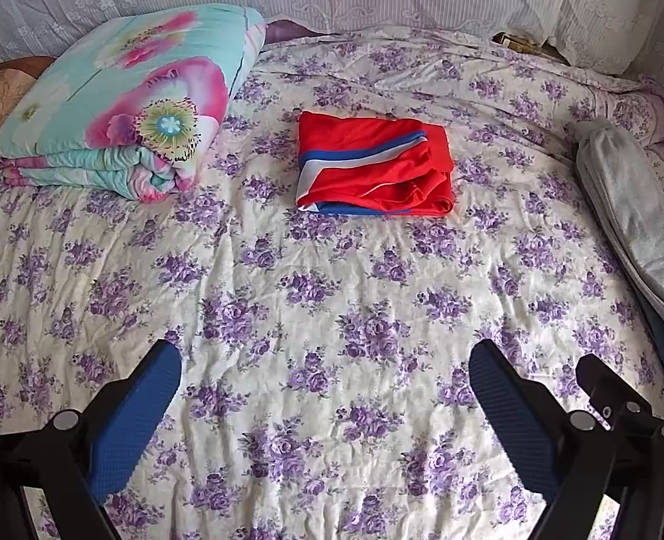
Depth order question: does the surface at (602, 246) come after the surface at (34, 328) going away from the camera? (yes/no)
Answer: Yes
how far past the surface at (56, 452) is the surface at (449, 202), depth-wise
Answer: Around 0.420 metres
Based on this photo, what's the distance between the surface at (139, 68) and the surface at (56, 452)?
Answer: Around 0.577 metres
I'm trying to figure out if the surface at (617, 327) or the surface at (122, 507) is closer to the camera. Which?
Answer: The surface at (122, 507)
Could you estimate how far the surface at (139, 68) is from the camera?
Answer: Around 0.449 metres
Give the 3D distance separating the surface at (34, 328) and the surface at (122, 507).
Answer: Around 0.251 metres
